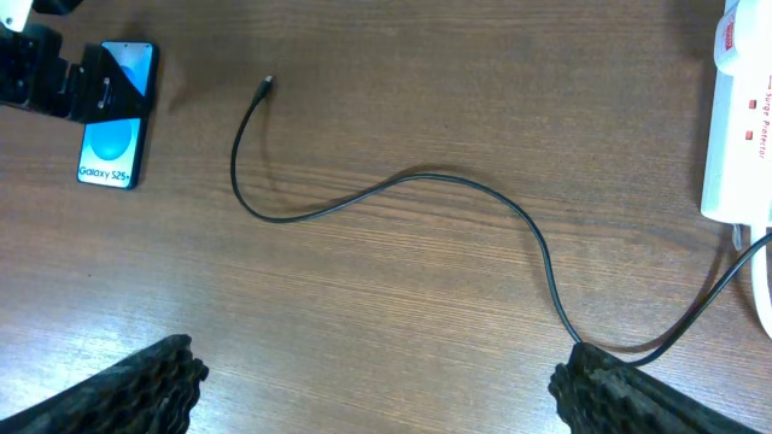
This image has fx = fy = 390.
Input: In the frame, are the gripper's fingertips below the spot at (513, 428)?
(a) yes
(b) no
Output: b
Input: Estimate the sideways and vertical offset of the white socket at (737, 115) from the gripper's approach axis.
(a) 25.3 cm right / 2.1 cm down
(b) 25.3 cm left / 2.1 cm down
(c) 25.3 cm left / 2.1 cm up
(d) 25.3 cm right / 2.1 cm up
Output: d
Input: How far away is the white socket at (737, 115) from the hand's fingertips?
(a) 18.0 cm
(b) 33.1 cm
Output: b
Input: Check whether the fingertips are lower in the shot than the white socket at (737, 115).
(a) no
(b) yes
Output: b
